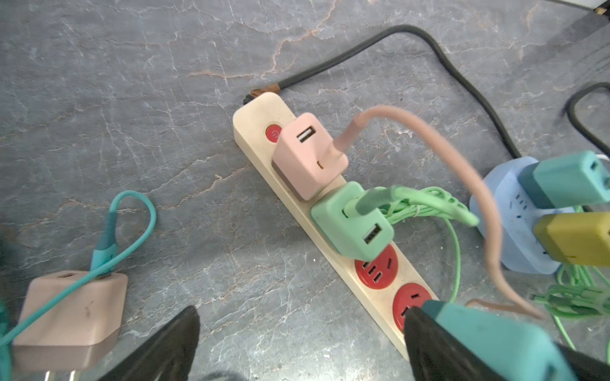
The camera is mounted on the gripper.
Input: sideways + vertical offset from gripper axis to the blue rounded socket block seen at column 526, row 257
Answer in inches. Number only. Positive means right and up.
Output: (8.6, -2.3)
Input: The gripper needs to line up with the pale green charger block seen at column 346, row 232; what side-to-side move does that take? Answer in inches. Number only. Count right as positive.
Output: 0.9
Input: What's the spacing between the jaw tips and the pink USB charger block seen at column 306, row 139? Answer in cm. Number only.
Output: 8.3
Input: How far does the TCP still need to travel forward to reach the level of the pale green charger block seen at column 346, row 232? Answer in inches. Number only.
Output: 1.3
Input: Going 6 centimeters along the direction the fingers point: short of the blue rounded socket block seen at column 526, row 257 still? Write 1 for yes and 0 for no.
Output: 1
